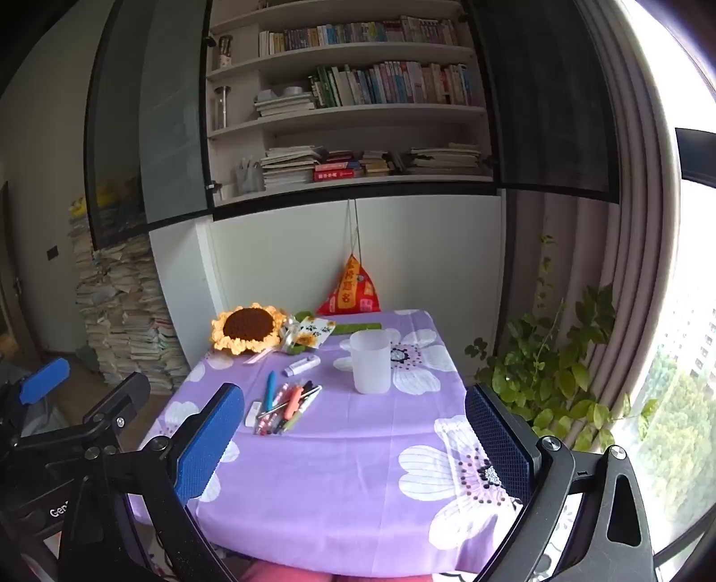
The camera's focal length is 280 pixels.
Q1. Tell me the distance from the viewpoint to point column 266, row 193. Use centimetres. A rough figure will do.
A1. 83 cm

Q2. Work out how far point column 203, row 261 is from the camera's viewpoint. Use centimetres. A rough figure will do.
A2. 84 cm

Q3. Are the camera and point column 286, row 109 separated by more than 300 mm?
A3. yes

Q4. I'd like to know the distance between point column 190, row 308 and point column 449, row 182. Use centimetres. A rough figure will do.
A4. 103 cm

